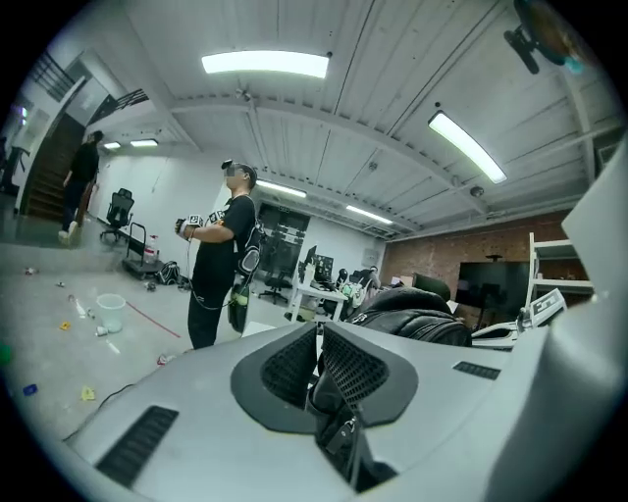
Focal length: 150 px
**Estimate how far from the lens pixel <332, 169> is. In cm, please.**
The depth is 267 cm.

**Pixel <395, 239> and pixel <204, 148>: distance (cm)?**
I get 573 cm.

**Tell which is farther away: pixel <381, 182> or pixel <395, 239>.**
Farther: pixel <395, 239>

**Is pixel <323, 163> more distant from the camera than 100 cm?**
yes

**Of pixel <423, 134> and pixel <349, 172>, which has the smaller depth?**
The nearer one is pixel <423, 134>.

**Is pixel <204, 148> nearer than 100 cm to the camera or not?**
no

